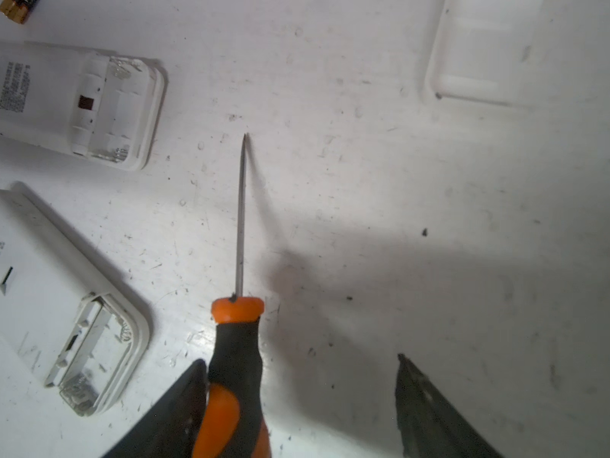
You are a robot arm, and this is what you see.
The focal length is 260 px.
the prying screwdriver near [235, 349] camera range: 8.9 cm
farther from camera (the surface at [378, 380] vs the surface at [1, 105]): the surface at [1, 105]
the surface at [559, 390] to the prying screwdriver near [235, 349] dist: 11.8 cm
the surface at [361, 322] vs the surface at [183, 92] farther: the surface at [183, 92]
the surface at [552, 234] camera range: 9.7 cm
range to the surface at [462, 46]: 10.5 cm
